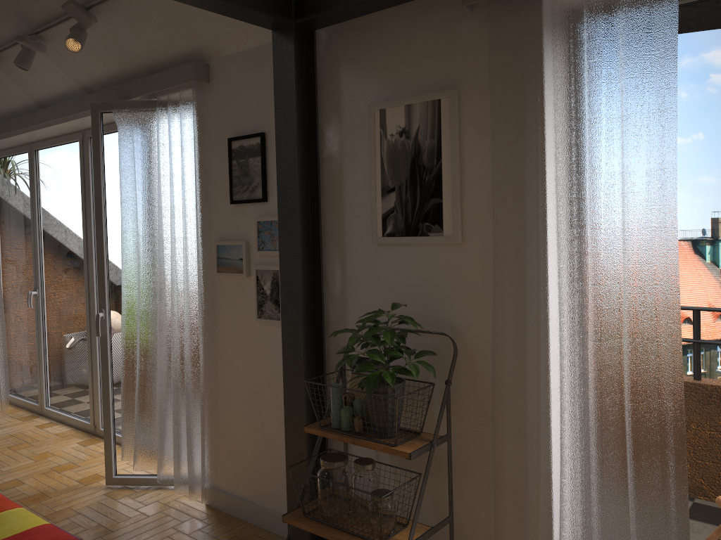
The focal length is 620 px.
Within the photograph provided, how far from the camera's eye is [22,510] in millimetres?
3362

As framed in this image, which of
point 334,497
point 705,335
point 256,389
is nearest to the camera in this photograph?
point 705,335

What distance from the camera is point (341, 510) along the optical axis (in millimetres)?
2245

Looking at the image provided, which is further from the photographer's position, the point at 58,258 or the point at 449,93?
the point at 58,258

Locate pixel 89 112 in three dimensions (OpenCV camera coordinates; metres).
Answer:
(-1.76, -0.85, 4.05)

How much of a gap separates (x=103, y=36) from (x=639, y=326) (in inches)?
121

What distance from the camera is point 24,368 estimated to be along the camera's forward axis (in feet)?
17.8

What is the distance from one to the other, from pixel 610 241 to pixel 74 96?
3550 millimetres

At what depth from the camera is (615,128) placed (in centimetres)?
196

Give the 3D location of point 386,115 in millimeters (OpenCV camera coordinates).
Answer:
(104, -517, 2521)

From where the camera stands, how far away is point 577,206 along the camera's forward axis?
6.70 ft

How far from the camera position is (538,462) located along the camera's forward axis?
210 cm

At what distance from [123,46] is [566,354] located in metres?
2.83

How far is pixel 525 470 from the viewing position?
2.18m

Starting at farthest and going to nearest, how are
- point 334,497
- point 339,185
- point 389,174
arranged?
point 339,185, point 389,174, point 334,497

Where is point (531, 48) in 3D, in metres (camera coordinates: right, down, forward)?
(0.58, -0.65, 2.10)

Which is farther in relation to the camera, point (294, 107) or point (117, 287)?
point (117, 287)

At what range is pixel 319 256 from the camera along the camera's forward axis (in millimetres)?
2745

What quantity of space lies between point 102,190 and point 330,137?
1.62 m

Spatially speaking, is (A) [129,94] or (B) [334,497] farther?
(A) [129,94]

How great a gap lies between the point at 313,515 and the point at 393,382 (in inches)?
23.9

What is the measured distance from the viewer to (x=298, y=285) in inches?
105

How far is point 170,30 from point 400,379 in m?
2.13
